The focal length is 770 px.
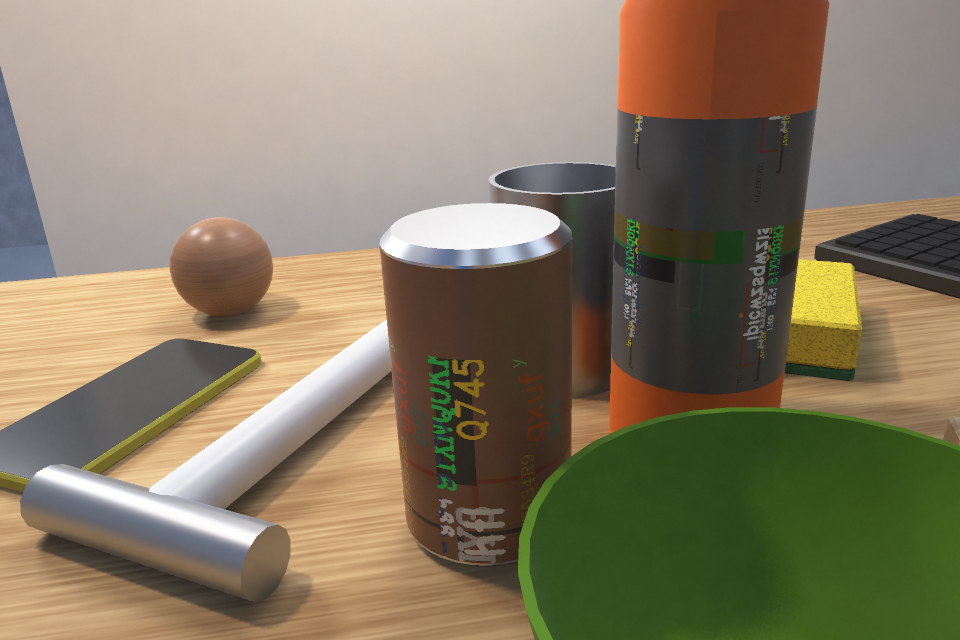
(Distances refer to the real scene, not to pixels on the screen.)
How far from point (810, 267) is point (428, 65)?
43.4 cm

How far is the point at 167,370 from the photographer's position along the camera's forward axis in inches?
16.97

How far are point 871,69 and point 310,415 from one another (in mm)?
758

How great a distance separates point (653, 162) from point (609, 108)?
0.54 m

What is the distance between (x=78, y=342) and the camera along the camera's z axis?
49.5cm

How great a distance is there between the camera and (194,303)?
0.50 meters

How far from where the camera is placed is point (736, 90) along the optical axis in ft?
0.88

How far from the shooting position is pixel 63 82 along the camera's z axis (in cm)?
70.2

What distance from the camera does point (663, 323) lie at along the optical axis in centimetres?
30.9

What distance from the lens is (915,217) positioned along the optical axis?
2.026 feet

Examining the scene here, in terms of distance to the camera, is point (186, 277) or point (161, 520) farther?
point (186, 277)

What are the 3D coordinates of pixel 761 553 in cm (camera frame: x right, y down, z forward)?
(9.6, 8.0, 26.1)

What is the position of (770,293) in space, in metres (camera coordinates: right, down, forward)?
(0.114, -0.010, 0.301)

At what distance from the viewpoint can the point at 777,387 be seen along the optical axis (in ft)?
1.07

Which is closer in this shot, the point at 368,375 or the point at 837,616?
the point at 837,616

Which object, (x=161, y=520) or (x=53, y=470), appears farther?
(x=53, y=470)

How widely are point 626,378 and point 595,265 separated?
0.214 feet

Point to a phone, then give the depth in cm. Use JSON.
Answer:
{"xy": [121, 409], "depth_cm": 39.0}

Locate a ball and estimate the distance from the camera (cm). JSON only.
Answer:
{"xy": [221, 266], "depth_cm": 48.9}
